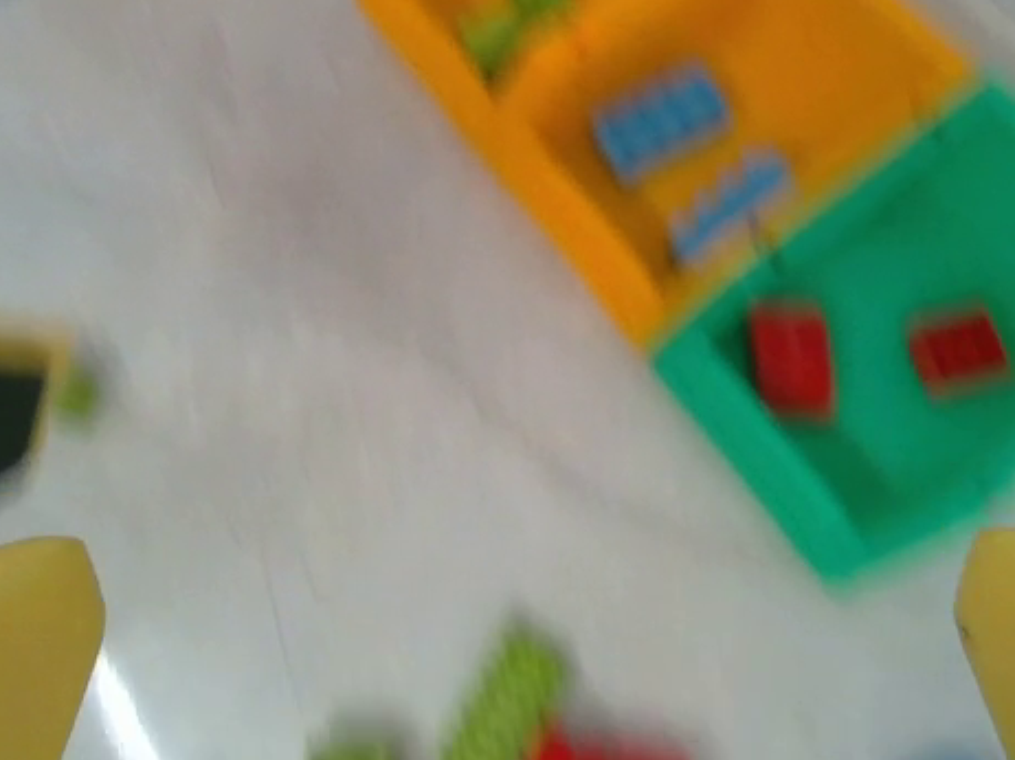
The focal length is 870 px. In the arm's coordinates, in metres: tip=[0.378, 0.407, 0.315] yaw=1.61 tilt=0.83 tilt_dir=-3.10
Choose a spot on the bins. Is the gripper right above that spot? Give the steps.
Bins: at (504, 152)
Where the gripper would land: (529, 589)
Gap right in the image ≈ -0.009 m
Gap up in the image ≈ 0.190 m
Image right, in the arm's axes = (cos(yaw), sin(yaw)) = (cos(1.61), sin(1.61)) = (-0.039, 0.999)
Image up, in the arm's axes = (-sin(yaw), cos(yaw)) = (-0.999, -0.039)
Move = gap right * image right + gap up * image up = -0.009 * (-0.039, 0.999) + 0.190 * (-0.999, -0.039) = (-0.189, -0.016) m
New position = tip + move = (0.378, 0.407) + (-0.189, -0.016) = (0.189, 0.391) m
Length of the move = sqrt((-0.189)^2 + (-0.016)^2) = 0.190 m
Lined up (within 0.02 m)? 0.190 >= 0.02, so no
